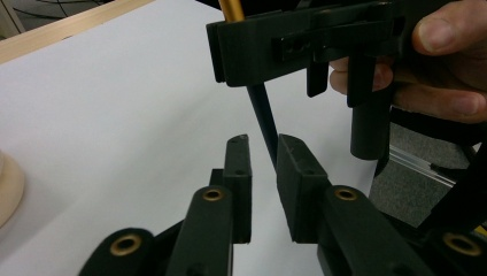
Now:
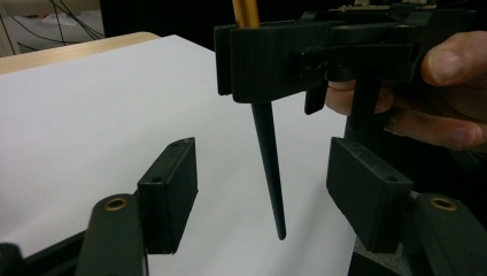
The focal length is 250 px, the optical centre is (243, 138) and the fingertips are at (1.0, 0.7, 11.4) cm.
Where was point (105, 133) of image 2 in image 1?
[121, 115]
